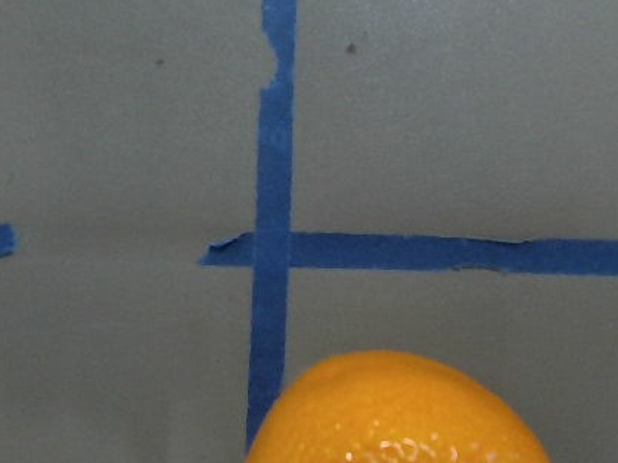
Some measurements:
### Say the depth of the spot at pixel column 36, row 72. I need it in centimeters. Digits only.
19.3

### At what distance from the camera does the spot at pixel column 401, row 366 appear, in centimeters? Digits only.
15.5

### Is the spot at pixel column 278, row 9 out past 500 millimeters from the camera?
no

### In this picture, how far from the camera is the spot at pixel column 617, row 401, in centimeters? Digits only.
18.8

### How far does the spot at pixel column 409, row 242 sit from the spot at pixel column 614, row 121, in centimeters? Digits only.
6.7

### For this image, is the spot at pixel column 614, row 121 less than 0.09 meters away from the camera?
no

